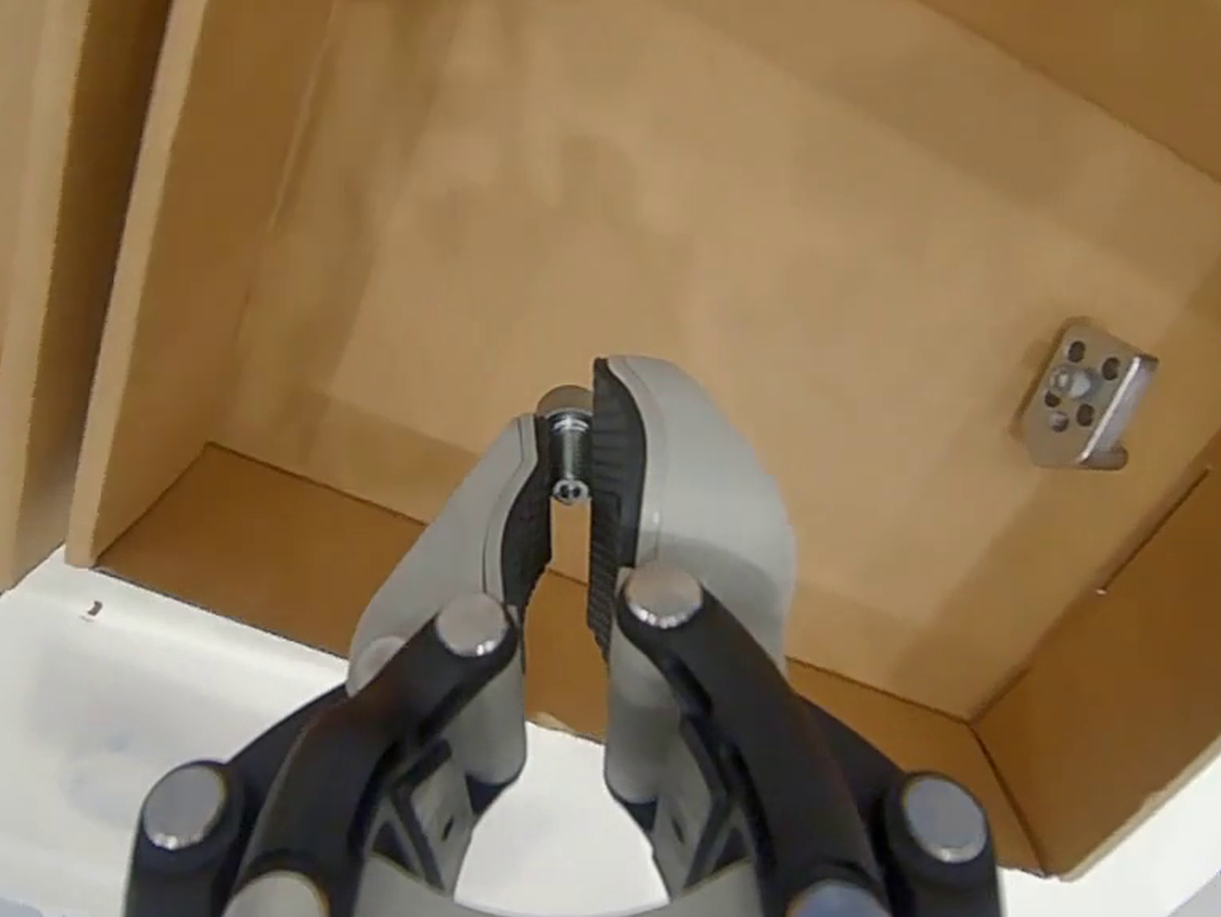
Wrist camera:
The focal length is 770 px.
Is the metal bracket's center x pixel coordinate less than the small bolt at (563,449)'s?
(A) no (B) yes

(A)

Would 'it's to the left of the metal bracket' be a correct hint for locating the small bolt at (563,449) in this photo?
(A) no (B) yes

(B)

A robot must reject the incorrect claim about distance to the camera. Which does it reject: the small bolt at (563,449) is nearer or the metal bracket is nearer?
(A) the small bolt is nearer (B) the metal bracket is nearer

(B)

